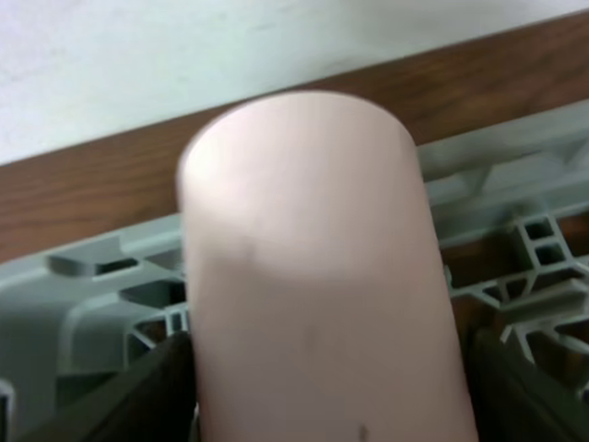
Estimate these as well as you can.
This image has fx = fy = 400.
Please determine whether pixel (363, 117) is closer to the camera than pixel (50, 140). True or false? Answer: true
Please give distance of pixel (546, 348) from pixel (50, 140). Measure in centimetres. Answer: around 32.5 centimeters
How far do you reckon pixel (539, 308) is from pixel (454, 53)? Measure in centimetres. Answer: around 17.1 centimeters
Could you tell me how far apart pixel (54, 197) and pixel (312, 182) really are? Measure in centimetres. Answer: around 26.2 centimeters
